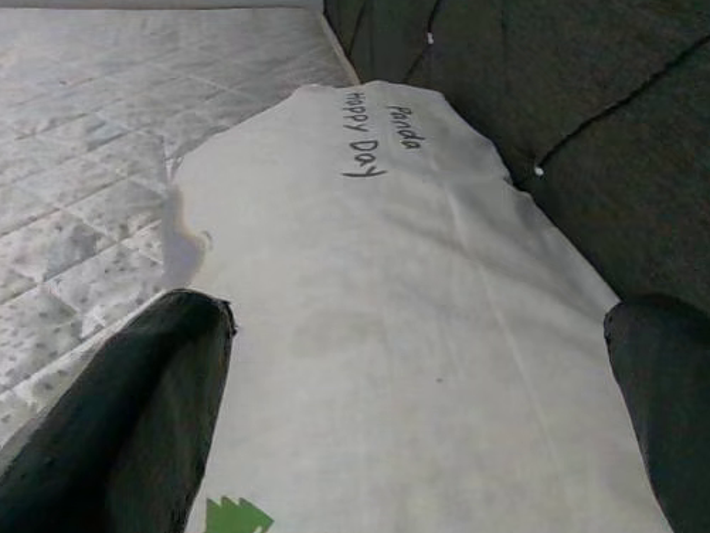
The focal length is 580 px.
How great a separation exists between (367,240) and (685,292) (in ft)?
0.615

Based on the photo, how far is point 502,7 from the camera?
483 mm

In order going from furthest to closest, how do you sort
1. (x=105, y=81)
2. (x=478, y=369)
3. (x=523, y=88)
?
1. (x=105, y=81)
2. (x=523, y=88)
3. (x=478, y=369)

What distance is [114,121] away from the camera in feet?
2.773

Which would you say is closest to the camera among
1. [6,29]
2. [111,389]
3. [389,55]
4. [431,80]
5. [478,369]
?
[111,389]

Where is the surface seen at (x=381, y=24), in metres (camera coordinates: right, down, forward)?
(0.040, -0.344, 0.823)

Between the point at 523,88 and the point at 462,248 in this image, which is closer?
the point at 462,248

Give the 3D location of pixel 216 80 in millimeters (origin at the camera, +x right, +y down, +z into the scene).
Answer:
(-226, -305, 959)

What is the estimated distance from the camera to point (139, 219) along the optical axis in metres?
0.675

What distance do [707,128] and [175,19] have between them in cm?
110.5

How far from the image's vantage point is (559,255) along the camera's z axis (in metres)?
0.383

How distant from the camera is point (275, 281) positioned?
37.3 centimetres

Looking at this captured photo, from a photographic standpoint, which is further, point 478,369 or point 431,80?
point 431,80

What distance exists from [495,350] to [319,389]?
97 mm

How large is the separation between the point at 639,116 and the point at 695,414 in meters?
0.310

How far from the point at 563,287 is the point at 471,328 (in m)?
0.072

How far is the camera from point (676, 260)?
1.035ft

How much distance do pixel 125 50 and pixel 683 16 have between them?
0.969 m

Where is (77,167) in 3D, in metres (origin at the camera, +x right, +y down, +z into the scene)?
(-0.352, -0.125, 0.749)

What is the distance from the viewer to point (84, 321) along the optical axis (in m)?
0.553

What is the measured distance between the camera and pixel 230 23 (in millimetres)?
1154

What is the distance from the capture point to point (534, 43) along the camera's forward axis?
0.439 meters

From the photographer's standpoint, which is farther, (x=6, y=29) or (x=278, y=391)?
(x=6, y=29)
